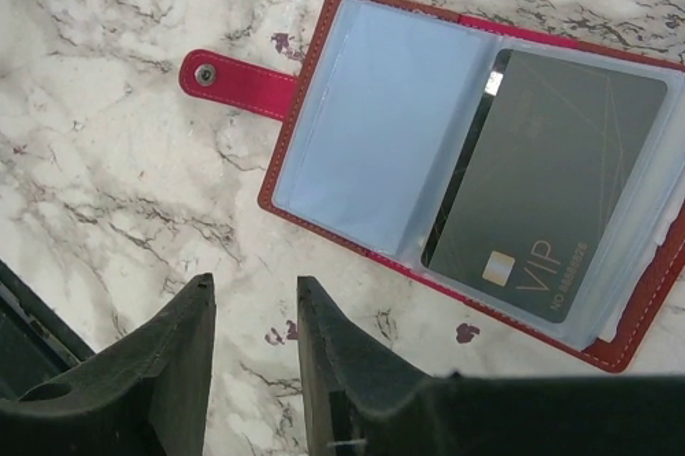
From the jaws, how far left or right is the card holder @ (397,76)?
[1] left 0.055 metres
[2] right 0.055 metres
2
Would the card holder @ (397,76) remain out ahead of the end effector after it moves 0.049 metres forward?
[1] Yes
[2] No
1
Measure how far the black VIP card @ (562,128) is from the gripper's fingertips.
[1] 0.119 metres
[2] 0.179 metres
1
